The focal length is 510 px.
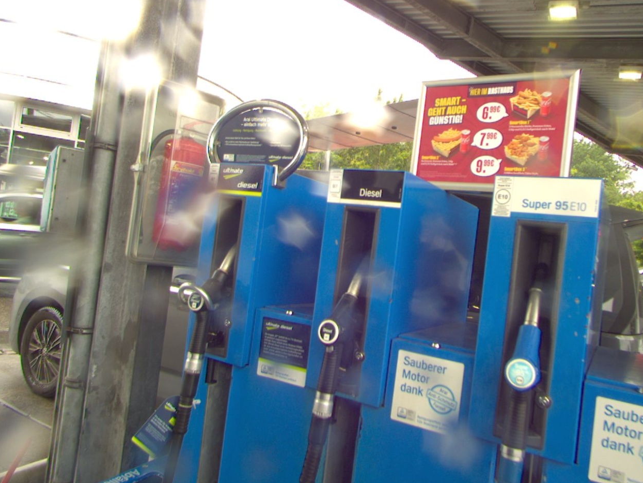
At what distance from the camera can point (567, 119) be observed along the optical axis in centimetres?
130

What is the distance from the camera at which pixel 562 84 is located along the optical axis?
44.7 inches

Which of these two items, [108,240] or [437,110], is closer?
[437,110]

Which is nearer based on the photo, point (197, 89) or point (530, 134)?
point (530, 134)

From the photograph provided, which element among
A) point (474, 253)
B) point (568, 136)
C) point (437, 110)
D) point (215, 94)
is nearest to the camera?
point (568, 136)

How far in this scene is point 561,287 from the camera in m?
2.18

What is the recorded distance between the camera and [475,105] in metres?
1.43

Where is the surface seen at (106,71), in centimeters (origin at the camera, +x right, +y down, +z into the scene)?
(-87, -66, 208)

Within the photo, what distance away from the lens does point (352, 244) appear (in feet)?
5.68

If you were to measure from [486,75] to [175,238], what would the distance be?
1.15m

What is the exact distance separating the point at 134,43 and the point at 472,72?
1371 mm

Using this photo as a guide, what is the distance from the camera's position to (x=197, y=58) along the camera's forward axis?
1969 mm

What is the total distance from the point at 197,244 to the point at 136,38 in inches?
33.1

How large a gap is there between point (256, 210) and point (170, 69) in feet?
2.99

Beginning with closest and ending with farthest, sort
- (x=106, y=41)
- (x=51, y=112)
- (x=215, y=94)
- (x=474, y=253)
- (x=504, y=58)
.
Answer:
(x=504, y=58)
(x=474, y=253)
(x=215, y=94)
(x=106, y=41)
(x=51, y=112)

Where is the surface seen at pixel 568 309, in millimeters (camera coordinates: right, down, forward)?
(986, 260, 2020)

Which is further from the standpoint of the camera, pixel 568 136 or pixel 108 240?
pixel 108 240

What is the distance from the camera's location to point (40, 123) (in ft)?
53.6

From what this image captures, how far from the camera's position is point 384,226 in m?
1.21

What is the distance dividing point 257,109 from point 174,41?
0.80 m

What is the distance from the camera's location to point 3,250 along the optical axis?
24.5 feet

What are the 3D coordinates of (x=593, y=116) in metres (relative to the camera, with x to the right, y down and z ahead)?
(0.66, -0.29, 1.23)

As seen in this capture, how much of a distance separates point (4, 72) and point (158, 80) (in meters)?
13.4
